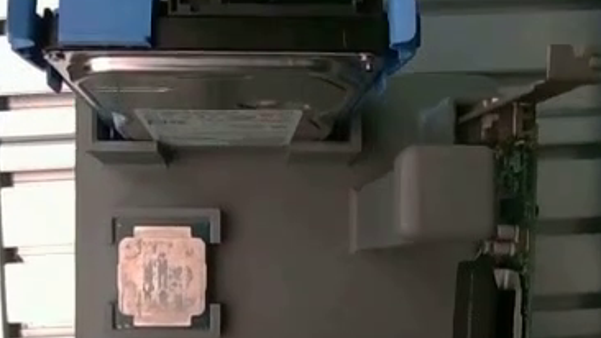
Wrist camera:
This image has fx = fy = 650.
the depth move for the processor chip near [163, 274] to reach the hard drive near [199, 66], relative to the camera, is closer
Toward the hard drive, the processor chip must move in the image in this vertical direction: up.
